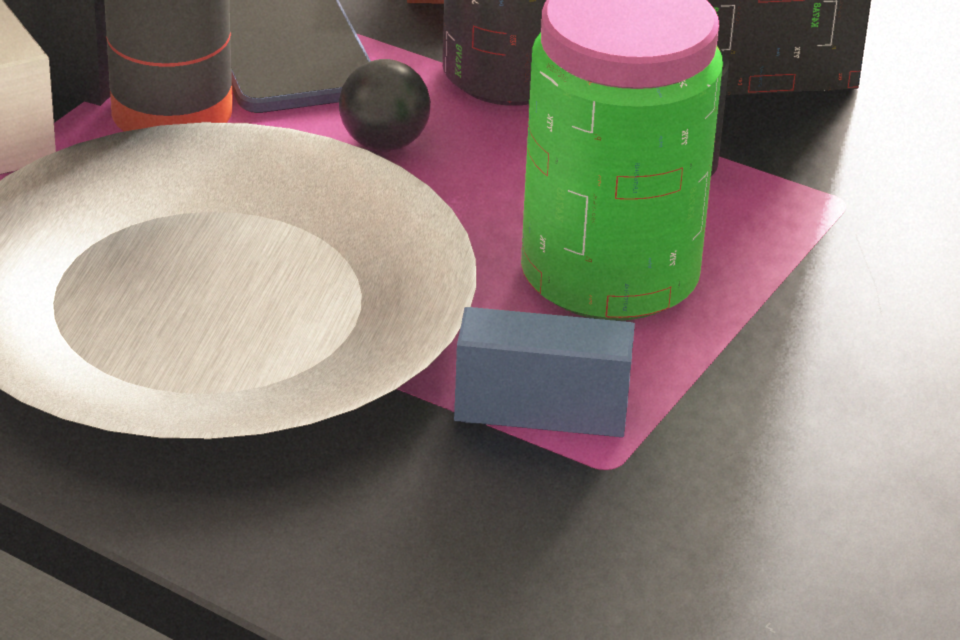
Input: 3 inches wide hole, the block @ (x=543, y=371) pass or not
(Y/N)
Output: Y
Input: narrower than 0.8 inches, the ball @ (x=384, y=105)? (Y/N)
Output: N
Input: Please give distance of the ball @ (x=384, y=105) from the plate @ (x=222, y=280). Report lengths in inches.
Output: 4.9 inches
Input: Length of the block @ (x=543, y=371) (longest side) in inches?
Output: 2.7 inches
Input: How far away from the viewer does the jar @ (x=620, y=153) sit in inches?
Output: 41.0 inches
